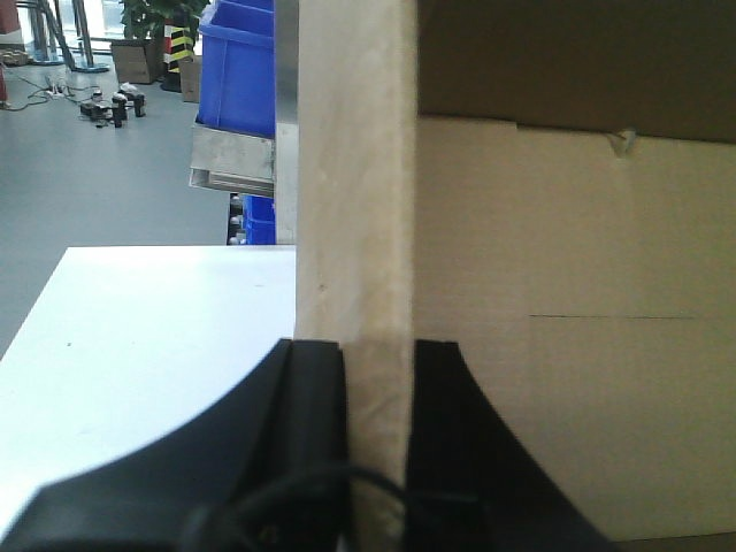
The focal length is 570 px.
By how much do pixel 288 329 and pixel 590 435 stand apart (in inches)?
19.31

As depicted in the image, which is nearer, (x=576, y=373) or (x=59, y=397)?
(x=576, y=373)

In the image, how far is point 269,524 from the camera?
0.233 feet

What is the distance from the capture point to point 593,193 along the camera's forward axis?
0.359m

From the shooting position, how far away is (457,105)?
325mm

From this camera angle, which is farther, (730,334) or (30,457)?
(30,457)

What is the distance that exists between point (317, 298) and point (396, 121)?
0.209 feet

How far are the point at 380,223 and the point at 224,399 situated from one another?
0.120 ft

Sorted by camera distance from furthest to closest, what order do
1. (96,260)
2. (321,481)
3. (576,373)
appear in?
(96,260)
(576,373)
(321,481)

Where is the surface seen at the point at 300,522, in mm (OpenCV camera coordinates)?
(-7, 37, 76)

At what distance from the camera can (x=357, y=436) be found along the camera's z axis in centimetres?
8.8

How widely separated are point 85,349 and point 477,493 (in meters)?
0.728

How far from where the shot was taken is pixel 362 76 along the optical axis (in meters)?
0.105

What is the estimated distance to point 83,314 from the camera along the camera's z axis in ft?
2.514

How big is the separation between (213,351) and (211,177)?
1.092ft

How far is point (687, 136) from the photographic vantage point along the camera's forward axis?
378mm

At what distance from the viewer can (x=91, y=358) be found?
27.13 inches

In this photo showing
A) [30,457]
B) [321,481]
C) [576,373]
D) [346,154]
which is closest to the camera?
[321,481]

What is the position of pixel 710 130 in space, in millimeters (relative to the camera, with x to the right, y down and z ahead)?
(230, -77, 371)

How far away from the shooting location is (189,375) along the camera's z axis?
2.216 feet

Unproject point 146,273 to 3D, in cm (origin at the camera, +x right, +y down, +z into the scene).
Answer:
(-32.0, 3.7, 87.6)

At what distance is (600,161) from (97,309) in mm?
668
